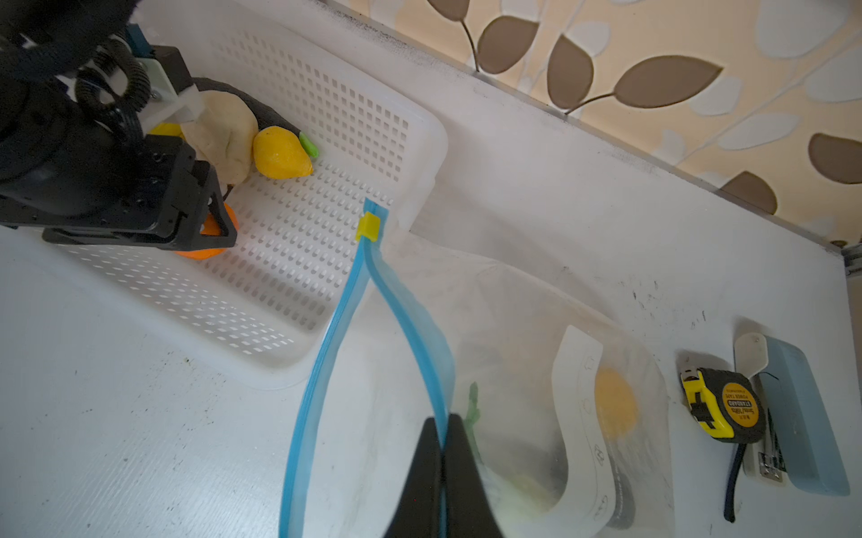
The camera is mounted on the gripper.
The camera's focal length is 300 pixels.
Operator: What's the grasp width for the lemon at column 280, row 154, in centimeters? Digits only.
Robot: 5.2
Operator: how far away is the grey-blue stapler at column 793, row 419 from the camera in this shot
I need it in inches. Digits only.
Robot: 12.2
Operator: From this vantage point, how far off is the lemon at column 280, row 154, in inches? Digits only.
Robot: 12.8
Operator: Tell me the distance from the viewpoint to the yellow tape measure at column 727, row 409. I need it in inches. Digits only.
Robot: 12.6
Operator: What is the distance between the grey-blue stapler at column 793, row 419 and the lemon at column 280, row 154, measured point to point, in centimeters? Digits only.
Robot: 59.5
